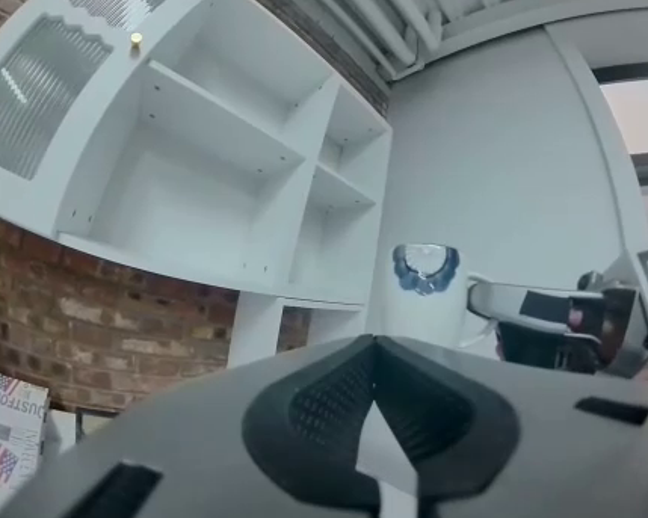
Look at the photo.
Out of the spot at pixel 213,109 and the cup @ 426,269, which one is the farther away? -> the spot at pixel 213,109
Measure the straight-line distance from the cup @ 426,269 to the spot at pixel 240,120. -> approximately 46.2 cm
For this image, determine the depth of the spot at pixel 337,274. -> approximately 77.4 cm
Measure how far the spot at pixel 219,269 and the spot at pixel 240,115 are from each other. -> approximately 41.1 cm
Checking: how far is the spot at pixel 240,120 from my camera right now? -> approximately 41.6 cm
